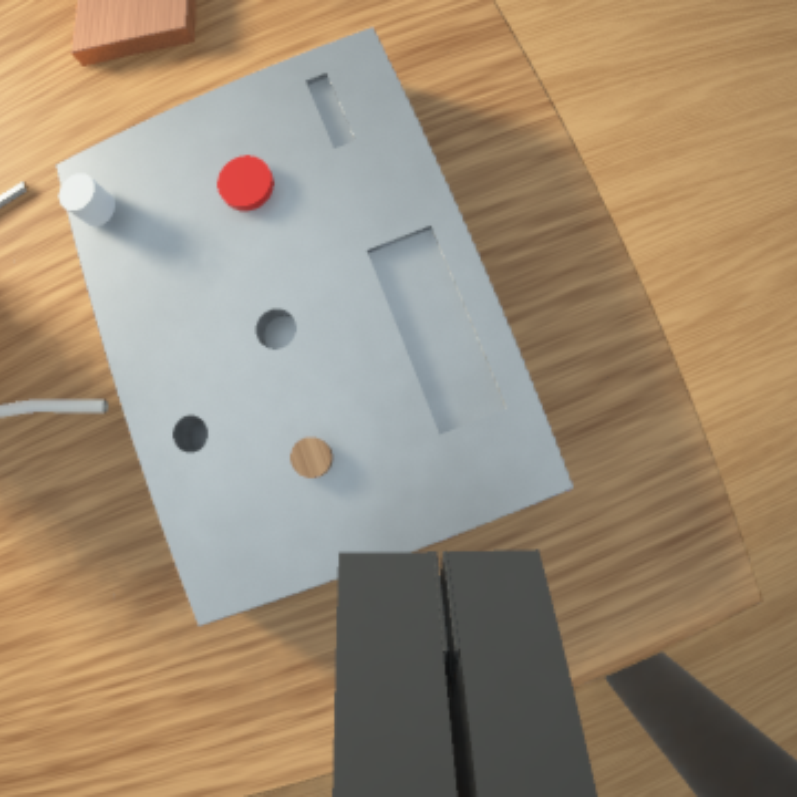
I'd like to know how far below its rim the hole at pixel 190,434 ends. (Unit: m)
0.024 m
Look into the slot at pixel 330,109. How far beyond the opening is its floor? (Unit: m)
0.004 m
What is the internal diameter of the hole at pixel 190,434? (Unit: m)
0.015 m
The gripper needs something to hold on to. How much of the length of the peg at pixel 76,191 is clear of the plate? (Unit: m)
0.022 m
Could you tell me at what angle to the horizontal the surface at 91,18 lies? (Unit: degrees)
0 degrees
